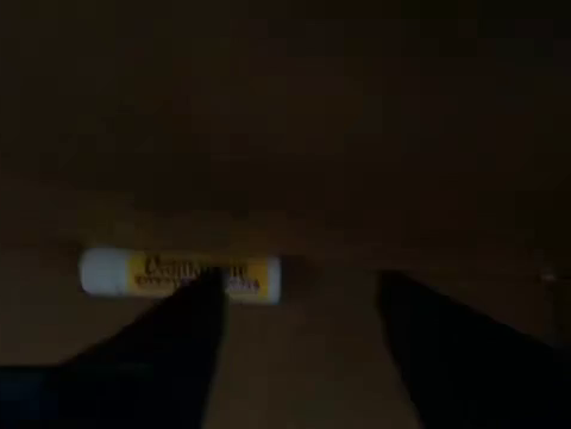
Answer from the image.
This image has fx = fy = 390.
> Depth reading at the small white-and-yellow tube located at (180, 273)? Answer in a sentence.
The depth of the small white-and-yellow tube located at (180, 273) is 145 millimeters.
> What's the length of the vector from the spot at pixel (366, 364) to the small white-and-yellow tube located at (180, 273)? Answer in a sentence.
A string stretched from the spot at pixel (366, 364) to the small white-and-yellow tube located at (180, 273) would measure 83 millimeters.
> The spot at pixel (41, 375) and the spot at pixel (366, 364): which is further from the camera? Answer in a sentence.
Ranking the spot at pixel (41, 375) and the spot at pixel (366, 364) by depth, the farther comes out as the spot at pixel (366, 364).
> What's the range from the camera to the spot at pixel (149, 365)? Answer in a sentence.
From the viewpoint of this photo, the spot at pixel (149, 365) is 61 millimeters away.
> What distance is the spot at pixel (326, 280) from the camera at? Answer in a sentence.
The z-distance from the camera to the spot at pixel (326, 280) is 164 millimeters.
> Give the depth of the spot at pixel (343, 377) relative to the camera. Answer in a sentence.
The depth of the spot at pixel (343, 377) is 157 millimeters.
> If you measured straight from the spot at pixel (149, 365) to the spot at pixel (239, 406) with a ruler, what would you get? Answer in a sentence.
From the spot at pixel (149, 365) to the spot at pixel (239, 406) it is 102 millimeters.
